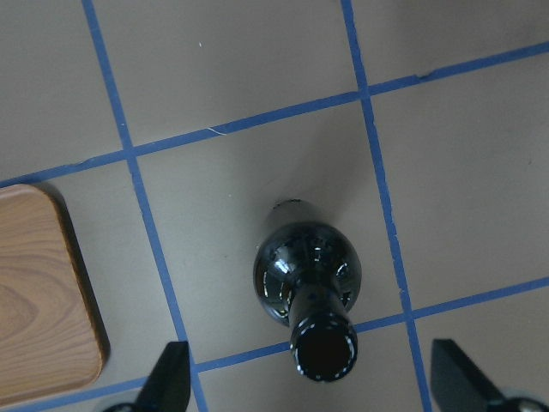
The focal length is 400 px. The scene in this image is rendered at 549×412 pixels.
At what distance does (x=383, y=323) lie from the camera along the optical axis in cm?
43.1

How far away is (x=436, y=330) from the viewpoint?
433 millimetres

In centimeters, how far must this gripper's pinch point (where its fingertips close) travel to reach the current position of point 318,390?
31.8

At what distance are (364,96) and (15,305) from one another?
1.390 ft

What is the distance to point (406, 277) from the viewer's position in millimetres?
424

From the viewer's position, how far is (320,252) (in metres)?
0.247

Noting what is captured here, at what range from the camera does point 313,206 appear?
1.348 feet

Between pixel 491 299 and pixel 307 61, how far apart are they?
0.318 meters

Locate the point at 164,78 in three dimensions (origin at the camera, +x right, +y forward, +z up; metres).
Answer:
(-0.111, 0.392, 0.127)

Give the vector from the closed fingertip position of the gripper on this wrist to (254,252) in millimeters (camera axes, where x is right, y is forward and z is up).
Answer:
(-36, 258, 10)

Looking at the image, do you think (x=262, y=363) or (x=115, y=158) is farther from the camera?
(x=262, y=363)

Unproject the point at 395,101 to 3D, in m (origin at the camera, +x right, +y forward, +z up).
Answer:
(0.119, 0.399, 0.106)

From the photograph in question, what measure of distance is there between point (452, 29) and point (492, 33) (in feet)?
0.133

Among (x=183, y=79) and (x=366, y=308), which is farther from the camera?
(x=366, y=308)

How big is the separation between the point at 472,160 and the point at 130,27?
36.5 centimetres

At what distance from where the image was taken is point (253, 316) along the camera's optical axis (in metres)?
0.428

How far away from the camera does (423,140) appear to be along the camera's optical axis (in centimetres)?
40.4

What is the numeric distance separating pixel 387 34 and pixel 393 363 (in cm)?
34.5

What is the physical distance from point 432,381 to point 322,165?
281 millimetres

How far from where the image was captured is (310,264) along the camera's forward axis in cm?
24.1

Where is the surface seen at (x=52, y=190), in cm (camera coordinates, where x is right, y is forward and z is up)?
(-22.9, 40.6, 1.7)

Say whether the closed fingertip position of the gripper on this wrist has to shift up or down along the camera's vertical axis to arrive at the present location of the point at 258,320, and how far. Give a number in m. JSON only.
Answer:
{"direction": "down", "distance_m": 0.064}

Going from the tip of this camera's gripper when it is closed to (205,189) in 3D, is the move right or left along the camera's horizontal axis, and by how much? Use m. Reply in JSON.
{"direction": "left", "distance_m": 0.086}

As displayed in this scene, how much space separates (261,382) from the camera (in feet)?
1.438
